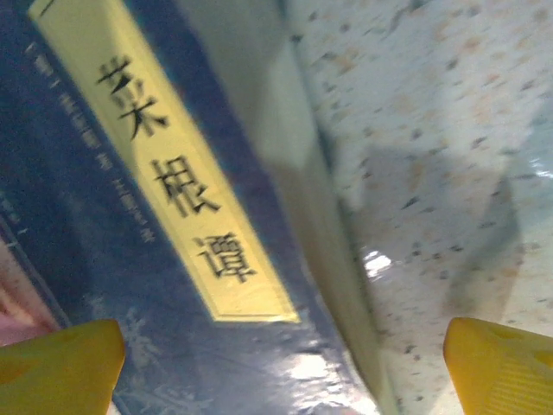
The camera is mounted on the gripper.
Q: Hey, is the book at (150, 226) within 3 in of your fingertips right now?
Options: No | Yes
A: Yes
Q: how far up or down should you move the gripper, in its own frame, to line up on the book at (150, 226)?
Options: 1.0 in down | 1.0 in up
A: 1.0 in up
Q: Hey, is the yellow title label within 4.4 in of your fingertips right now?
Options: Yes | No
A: Yes
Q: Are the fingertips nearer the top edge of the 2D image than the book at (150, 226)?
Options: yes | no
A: no
